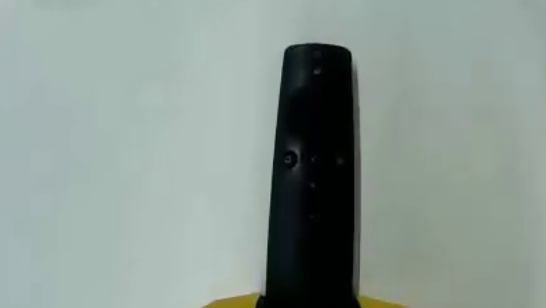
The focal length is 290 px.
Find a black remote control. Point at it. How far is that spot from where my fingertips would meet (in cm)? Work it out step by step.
Where the fingertips would meet: pixel (303, 263), depth ≈ 12.4 cm
Black remote control: pixel (309, 283), depth ≈ 10.9 cm
Forward = object depth − fingertip depth = 10.9 − 12.4 = -1.5 cm
Right of the fingertips ≈ 0.2 cm
Down from the fingertips ≈ 0.3 cm
Distance = √(forward² + right² + down²) = √((-1.5)² + 0.2² + 0.3²) = 1.5 cm
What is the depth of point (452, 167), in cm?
14.5
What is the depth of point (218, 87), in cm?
16.2
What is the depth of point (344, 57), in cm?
14.5
